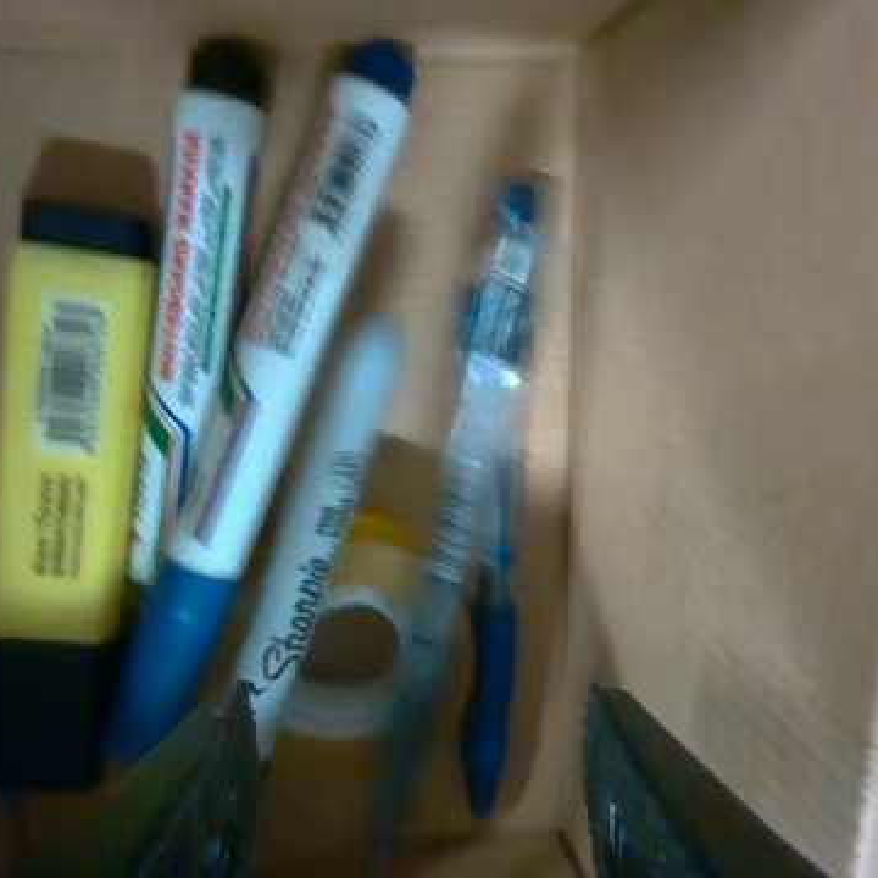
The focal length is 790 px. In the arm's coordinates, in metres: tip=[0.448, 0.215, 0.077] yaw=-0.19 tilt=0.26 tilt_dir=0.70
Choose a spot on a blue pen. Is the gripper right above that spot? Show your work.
Blue pen: pixel (484, 486)
Spot straight below the gripper: (367, 527)
Offset right in the picture ≈ 0.026 m
Offset up in the picture ≈ 0.006 m
Picture right, in the arm's axes = (cos(yaw), sin(yaw)) = (cos(-0.19), sin(-0.19)) = (0.982, -0.189)
Picture up, in the arm's axes = (-sin(yaw), cos(yaw)) = (0.189, 0.982)
Move = offset right × picture right + offset up × picture up = 0.026 × (0.982, -0.189) + 0.006 × (0.189, 0.982) = (0.027, 0.001) m
Target = tip + move = (0.448, 0.215) + (0.027, 0.001) = (0.475, 0.216) m
Distance to move = √(0.027² + 0.001²) = 0.027 m
Lined up (within 0.02 m)? 0.027 ≥ 0.02, so no
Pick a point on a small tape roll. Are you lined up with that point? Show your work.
Small tape roll: pixel (347, 647)
Spot straight below the gripper: (367, 527)
Offset right in the picture ≈ -0.004 m
Offset up in the picture ≈ -0.028 m
Picture right, in the arm's axes = (cos(yaw), sin(yaw)) = (cos(-0.19), sin(-0.19)) = (0.982, -0.189)
Picture up, in the arm's axes = (-sin(yaw), cos(yaw)) = (0.189, 0.982)
Move = offset right × picture right + offset up × picture up = -0.004 × (0.982, -0.189) + (-0.028) × (0.189, 0.982) = (-0.009, -0.027) m
Target = tip + move = (0.448, 0.215) + (-0.009, -0.027) = (0.439, 0.188) m
Distance to move = √((-0.009)² + (-0.027)²) = 0.028 m
Lined up (within 0.02 m)? 0.028 ≥ 0.02, so no
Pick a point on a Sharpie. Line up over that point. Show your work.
Sharpie: pixel (310, 586)
Spot straight below the gripper: (367, 527)
Offset right in the picture ≈ -0.012 m
Offset up in the picture ≈ -0.007 m
Picture right, in the arm's axes = (cos(yaw), sin(yaw)) = (cos(-0.19), sin(-0.19)) = (0.982, -0.189)
Picture up, in the arm's axes = (-sin(yaw), cos(yaw)) = (0.189, 0.982)
Move = offset right × picture right + offset up × picture up = -0.012 × (0.982, -0.189) + (-0.007) × (0.189, 0.982) = (-0.013, -0.005) m
Target = tip + move = (0.448, 0.215) + (-0.013, -0.005) = (0.435, 0.210) m
Distance to move = √((-0.013)² + (-0.005)²) = 0.014 m
Lined up before moving (within 0.02 m)? 0.014 < 0.02, so yes
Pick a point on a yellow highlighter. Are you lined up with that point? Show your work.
Yellow highlighter: pixel (69, 464)
Spot straight below the gripper: (367, 527)
Offset right in the picture ≈ -0.055 m
Offset up in the picture ≈ 0.017 m
Picture right, in the arm's axes = (cos(yaw), sin(yaw)) = (cos(-0.19), sin(-0.19)) = (0.982, -0.189)
Picture up, in the arm's axes = (-sin(yaw), cos(yaw)) = (0.189, 0.982)
Move = offset right × picture right + offset up × picture up = -0.055 × (0.982, -0.189) + 0.017 × (0.189, 0.982) = (-0.051, 0.027) m
Target = tip + move = (0.448, 0.215) + (-0.051, 0.027) = (0.397, 0.242) m
Distance to move = √((-0.051)² + 0.027²) = 0.058 m
Lined up (within 0.02 m)? 0.058 ≥ 0.02, so no
